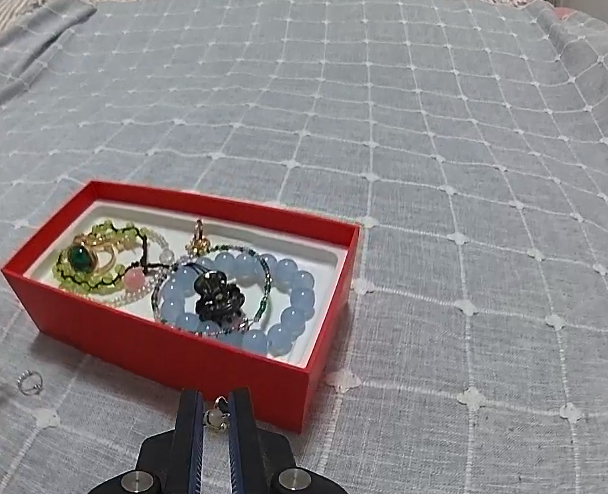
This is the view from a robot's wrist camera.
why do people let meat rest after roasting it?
so it keeps its juices

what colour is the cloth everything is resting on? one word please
grey

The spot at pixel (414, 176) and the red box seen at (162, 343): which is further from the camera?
the spot at pixel (414, 176)

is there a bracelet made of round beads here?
yes, there is

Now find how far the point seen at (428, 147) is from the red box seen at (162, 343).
36.8 centimetres

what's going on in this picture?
an open box of bracelets and other jewelry sits on a patterned cloth, with a gripper's jaws in front of it.

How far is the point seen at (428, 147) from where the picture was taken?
43.4 centimetres

